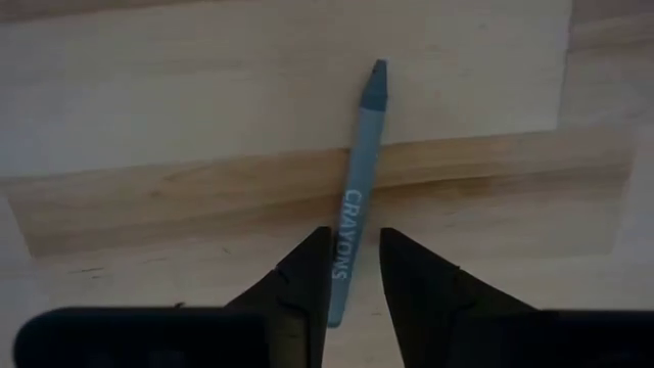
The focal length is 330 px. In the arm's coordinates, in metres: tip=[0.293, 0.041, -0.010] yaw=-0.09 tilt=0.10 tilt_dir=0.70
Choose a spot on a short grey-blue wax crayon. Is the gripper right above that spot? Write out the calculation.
Short grey-blue wax crayon: pixel (356, 194)
Where the gripper would land: (359, 243)
Gap right in the image: about -0.002 m
Gap up in the image: about 0.018 m
Image right, in the arm's axes = (cos(yaw), sin(yaw)) = (cos(-0.09), sin(-0.09)) = (0.996, -0.090)
Image up, in the arm's axes = (-sin(yaw), cos(yaw)) = (0.090, 0.996)
Move = gap right * image right + gap up * image up = -0.002 * (0.996, -0.090) + 0.018 * (0.090, 0.996) = (0.000, 0.018) m
Goal = tip + move = (0.293, 0.041) + (0.000, 0.018) = (0.293, 0.059) m
Distance to move = sqrt(0.000^2 + 0.018^2) = 0.018 m
Lined up (within 0.02 m)? 0.018 < 0.02, so yes
